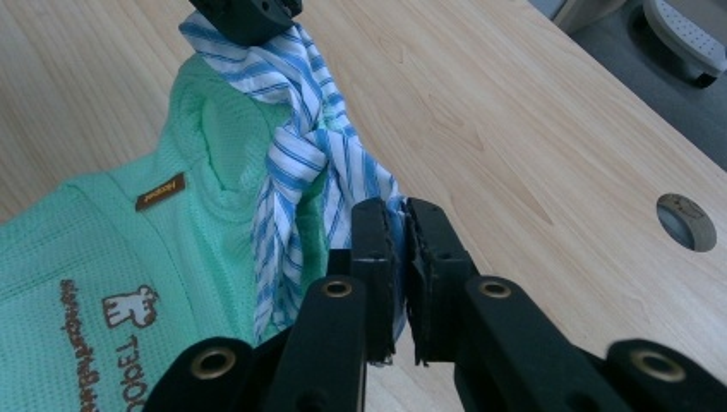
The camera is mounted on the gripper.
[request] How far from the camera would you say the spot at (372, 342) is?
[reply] 7.3cm
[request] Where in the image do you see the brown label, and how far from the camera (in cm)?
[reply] (160, 191), 21.0cm
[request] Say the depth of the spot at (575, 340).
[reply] 22.1cm
